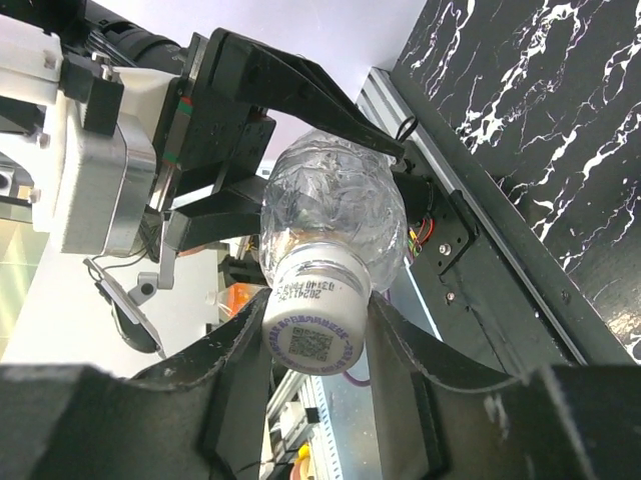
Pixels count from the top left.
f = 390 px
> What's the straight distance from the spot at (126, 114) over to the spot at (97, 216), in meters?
0.041m
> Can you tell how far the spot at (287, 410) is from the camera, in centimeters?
87.6cm
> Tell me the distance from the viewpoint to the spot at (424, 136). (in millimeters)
532mm
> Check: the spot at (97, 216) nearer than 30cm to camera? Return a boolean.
True
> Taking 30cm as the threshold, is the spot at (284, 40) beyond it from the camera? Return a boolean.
True
